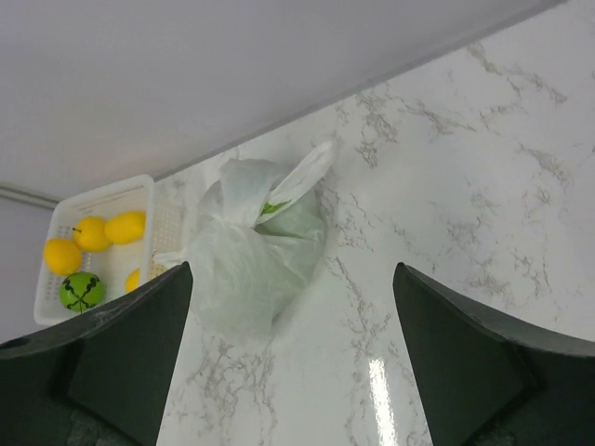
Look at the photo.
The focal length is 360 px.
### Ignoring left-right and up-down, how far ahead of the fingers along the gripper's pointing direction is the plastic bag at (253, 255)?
approx. 7.6 in

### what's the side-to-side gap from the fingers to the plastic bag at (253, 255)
2.0 in left

